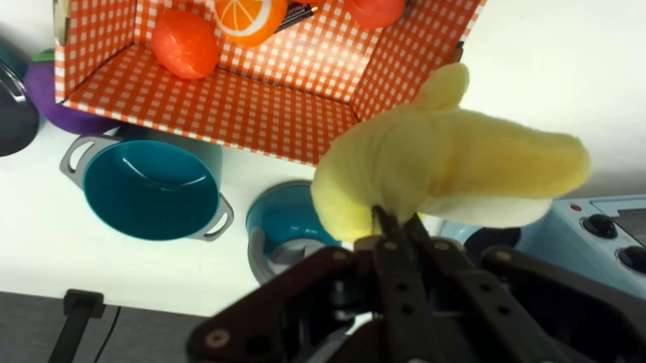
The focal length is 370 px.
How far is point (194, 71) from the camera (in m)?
0.299
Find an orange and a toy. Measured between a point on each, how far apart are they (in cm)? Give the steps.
Orange: at (250, 18), depth: about 28.3 cm
Toy: at (184, 42), depth: about 28.4 cm
Offset in the image plane: about 5.3 cm
Depth offset = 28.4 - 28.3 = 0.1 cm
Straight-line distance = sqrt(offset in the image plane^2 + depth offset^2) = sqrt(5.3^2 + 0.1^2) = 5.3 cm
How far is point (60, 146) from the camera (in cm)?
37.3
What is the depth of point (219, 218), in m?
0.391
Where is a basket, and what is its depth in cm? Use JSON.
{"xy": [292, 88], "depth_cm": 37.6}
